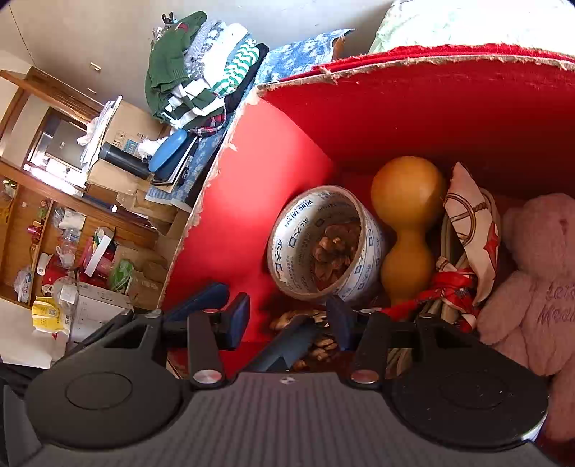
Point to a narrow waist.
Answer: <408, 222>
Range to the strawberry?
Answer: Not in the image
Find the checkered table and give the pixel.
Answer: Not visible
